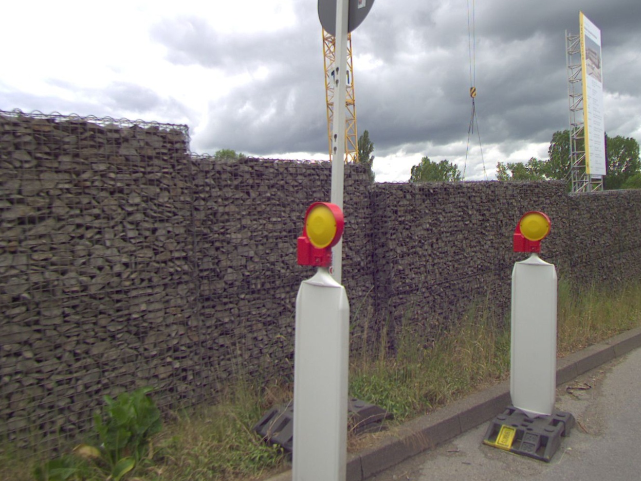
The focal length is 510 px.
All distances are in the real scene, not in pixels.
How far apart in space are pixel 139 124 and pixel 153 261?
85cm

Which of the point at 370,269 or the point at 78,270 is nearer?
the point at 78,270

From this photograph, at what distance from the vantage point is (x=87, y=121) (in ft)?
10.7

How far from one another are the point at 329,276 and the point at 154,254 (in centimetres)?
174

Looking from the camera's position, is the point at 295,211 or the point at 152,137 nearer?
the point at 152,137

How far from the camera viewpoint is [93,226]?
308 centimetres

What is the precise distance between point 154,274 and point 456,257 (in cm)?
340

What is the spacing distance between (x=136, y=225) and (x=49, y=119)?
78 cm

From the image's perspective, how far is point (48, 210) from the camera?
9.45 ft

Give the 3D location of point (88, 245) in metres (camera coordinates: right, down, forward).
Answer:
(-1.38, 0.02, 3.03)

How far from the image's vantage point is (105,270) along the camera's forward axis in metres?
3.05

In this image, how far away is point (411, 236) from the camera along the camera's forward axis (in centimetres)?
501

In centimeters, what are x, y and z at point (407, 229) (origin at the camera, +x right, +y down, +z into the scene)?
(84, -11, 495)

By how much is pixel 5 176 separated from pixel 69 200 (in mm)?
346

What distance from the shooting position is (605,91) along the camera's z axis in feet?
63.8

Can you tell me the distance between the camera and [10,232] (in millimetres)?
2762

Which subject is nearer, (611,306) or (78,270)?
(78,270)

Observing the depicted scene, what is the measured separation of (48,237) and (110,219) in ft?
1.16

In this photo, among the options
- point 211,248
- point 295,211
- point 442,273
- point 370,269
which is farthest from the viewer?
point 442,273

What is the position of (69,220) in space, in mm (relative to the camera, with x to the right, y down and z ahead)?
(-1468, -114, 2977)

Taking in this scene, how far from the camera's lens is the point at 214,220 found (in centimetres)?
383

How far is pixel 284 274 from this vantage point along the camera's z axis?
4.22 meters

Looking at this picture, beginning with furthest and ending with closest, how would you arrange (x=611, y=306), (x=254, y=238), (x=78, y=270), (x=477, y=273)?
(x=611, y=306) > (x=477, y=273) > (x=254, y=238) > (x=78, y=270)
